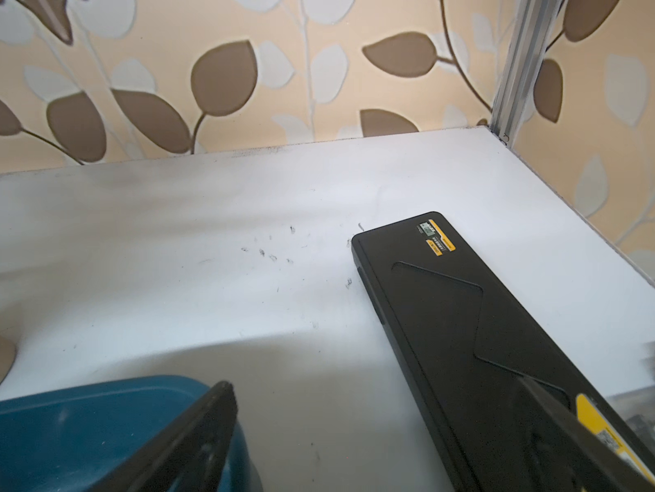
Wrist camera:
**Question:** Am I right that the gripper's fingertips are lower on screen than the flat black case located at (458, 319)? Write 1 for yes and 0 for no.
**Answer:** 1

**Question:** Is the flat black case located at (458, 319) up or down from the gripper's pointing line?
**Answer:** down

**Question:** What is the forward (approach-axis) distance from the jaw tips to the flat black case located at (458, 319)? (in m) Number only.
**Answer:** 0.084

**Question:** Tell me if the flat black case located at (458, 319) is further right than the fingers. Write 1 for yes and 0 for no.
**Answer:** 1

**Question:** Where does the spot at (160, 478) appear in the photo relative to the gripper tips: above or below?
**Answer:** below

